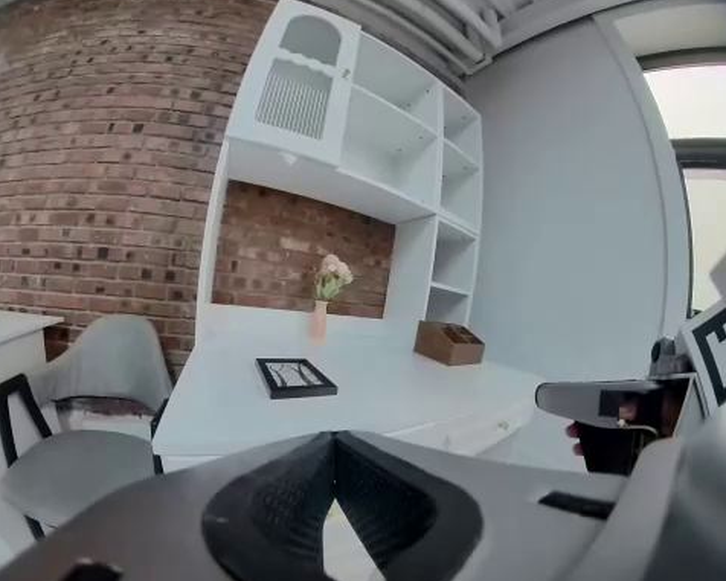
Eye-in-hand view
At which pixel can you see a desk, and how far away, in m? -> [372, 388], 0.42 metres
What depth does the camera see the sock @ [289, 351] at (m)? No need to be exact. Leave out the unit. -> sock not visible
